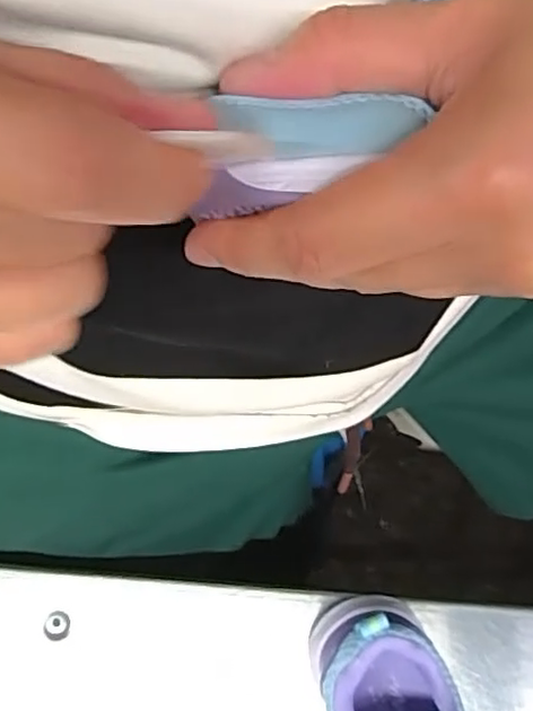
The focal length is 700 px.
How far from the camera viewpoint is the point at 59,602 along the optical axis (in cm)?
37.4

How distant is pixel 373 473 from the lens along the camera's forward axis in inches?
43.17

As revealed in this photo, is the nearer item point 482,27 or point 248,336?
point 482,27

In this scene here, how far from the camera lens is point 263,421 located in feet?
0.96

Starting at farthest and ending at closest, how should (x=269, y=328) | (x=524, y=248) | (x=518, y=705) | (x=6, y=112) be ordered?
(x=518, y=705) → (x=269, y=328) → (x=524, y=248) → (x=6, y=112)

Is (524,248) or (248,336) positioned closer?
(524,248)

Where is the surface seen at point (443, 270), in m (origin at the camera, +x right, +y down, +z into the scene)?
(0.040, -0.019, 0.159)

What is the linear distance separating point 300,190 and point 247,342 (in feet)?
0.32

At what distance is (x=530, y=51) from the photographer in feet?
0.48

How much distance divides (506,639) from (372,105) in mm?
302

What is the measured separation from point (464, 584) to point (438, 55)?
0.98 m

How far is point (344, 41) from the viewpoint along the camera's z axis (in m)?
0.16

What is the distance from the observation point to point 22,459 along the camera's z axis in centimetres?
35.3

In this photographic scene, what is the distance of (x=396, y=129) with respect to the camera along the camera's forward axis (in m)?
0.17

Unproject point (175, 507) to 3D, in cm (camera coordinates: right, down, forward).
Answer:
(-5.1, 8.5, 39.2)

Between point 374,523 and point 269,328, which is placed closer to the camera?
point 269,328

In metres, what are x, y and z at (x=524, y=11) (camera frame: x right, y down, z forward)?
(0.056, -0.074, 0.153)

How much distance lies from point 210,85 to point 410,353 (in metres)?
0.13

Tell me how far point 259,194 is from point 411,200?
3.7 centimetres

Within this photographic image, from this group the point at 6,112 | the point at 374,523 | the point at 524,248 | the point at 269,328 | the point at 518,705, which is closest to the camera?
the point at 6,112

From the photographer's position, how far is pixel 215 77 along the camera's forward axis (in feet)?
0.58

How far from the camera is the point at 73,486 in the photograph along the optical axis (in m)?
0.36

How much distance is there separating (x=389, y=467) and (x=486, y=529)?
16.9cm
